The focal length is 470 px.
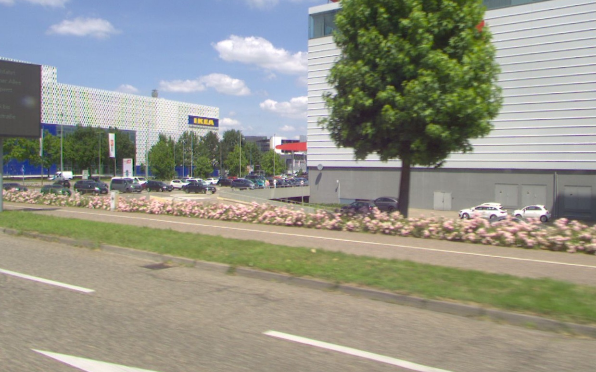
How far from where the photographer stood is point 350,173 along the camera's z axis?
62582mm

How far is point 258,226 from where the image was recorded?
13721 mm

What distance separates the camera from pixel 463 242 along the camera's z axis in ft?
34.8

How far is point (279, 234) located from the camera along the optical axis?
462 inches

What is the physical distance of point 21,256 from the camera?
9.09 m

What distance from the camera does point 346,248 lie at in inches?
370

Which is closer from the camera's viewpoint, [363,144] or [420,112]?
[420,112]

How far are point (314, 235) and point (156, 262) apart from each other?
13.5ft

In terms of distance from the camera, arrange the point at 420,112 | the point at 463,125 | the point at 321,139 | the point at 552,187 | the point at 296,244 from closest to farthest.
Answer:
the point at 296,244 → the point at 420,112 → the point at 463,125 → the point at 552,187 → the point at 321,139

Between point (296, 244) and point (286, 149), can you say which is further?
point (286, 149)

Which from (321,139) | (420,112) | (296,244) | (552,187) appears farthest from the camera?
(321,139)

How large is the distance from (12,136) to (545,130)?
157ft

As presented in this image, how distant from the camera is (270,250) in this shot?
9024 millimetres

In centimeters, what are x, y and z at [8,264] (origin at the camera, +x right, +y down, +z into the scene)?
(-492, 128, 833)

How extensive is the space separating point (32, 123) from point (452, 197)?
46.2 meters

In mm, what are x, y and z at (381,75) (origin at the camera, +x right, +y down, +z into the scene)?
(2105, -2662, 11668)

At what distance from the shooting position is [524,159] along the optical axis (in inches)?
1959

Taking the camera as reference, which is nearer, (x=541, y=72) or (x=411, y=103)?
(x=411, y=103)

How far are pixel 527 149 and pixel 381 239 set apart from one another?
44933mm

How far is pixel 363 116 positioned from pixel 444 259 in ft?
17.4

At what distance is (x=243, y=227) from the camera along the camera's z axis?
44.5 feet

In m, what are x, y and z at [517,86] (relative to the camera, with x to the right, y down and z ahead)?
(23.89, -10.42, 49.90)

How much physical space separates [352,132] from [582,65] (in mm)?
44646
